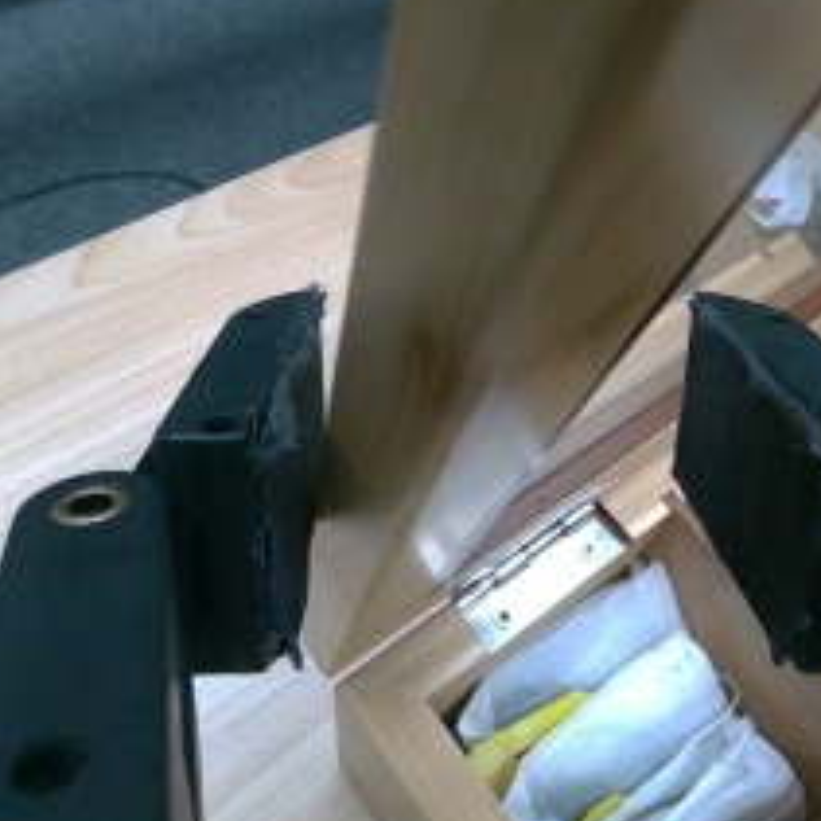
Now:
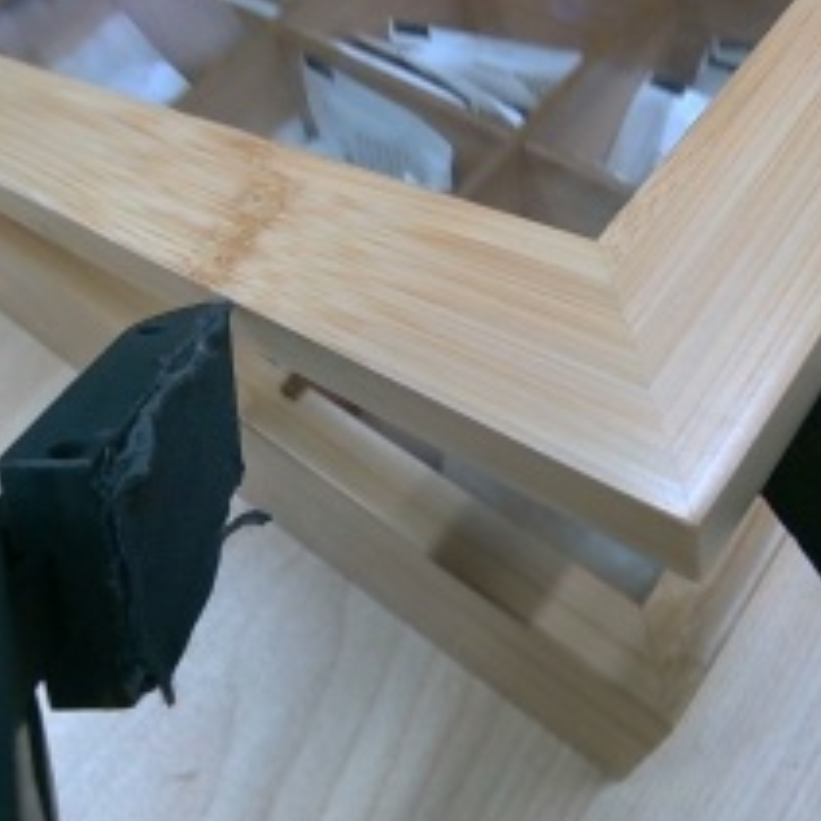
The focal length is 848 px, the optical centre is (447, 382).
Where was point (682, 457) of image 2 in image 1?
out of view
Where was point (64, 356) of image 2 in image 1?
out of view
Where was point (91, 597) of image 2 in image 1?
on the gripper
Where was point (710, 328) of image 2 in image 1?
out of view
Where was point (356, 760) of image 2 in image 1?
out of view
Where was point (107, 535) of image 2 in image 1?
on the gripper
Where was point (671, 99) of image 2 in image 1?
out of view
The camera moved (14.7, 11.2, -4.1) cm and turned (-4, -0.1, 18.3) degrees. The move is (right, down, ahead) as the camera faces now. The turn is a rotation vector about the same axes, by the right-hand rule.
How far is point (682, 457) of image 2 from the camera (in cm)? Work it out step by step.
In image 1: out of view, so can't triangulate
Estimated depth ≈ 7.6 cm
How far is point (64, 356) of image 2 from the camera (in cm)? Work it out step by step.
In image 1: out of view, so can't triangulate
Estimated depth ≈ 24.0 cm
